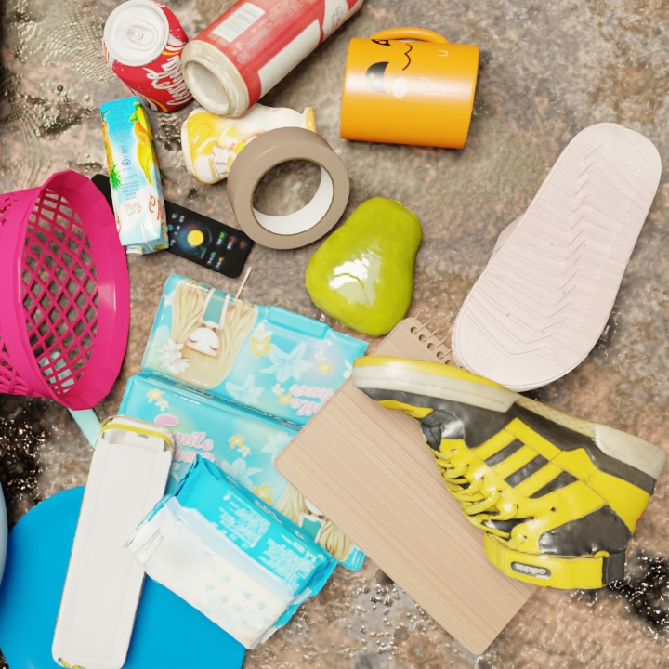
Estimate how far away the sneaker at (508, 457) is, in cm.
60.0
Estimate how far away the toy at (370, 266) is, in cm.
68.4
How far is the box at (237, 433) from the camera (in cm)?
69.0
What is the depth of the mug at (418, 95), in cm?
67.8
